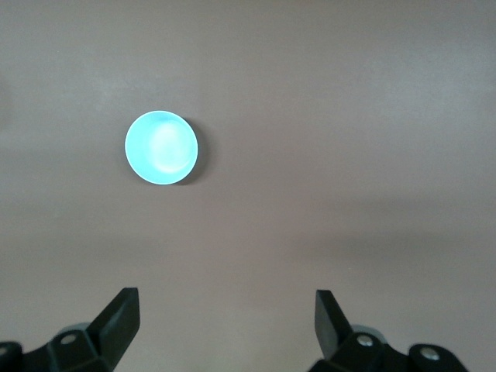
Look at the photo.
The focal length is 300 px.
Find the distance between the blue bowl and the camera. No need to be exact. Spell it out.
Twenty-one inches

